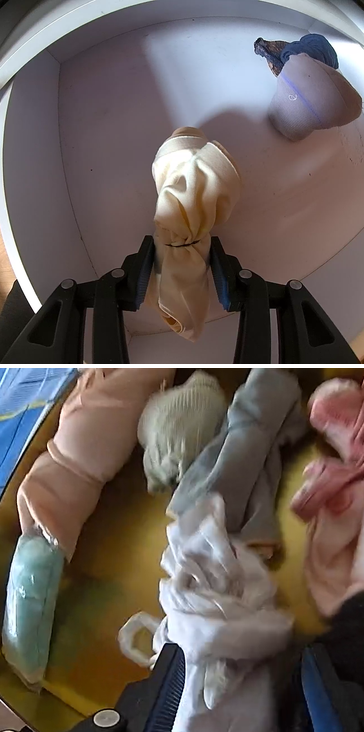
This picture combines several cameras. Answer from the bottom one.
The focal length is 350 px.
Estimate depth: the point at 66,418.
24.1cm
i need the depth for the point at 91,385
24.4cm
How much more depth does the point at 5,721 have than the point at 134,593?
56.4cm
What's the distance from my viewpoint to the gold tray @ 103,561?
24.6cm
Am I right that the point at 73,673 is closer to the camera than the point at 46,722, or not? Reply YES or NO.
NO
Depth reading at the point at 161,513?
24.1cm
Give me the direct distance from the point at 91,385 to the gold tray @ 103,561.
13.6cm
